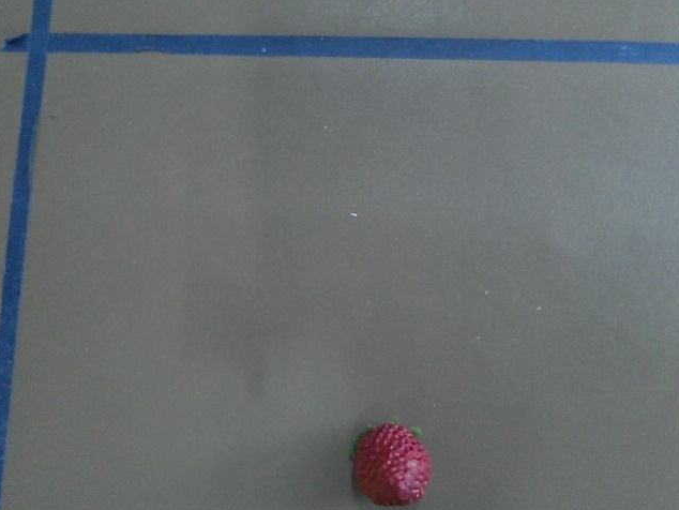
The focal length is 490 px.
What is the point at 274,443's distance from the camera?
22.2cm

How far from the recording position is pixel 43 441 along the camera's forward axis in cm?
22.9

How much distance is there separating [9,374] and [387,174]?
20.0 cm

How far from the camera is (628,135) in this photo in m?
0.222

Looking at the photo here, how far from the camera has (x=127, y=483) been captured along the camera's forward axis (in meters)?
0.225

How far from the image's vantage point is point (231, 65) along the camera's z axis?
23.5 cm

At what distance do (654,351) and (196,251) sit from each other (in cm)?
20.9

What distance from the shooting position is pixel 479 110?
227 millimetres

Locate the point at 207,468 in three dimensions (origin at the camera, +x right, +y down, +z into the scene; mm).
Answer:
(-59, 96, 223)

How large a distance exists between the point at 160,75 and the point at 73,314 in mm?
120

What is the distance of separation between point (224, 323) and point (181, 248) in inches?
1.59

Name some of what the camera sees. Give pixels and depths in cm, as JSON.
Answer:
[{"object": "strawberry", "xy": [393, 463], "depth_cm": 19.1}]

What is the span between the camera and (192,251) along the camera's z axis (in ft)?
0.756

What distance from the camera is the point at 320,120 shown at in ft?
0.757

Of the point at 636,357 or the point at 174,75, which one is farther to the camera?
the point at 174,75

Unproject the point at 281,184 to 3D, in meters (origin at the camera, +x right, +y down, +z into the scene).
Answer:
(-0.027, -0.033, 0.230)
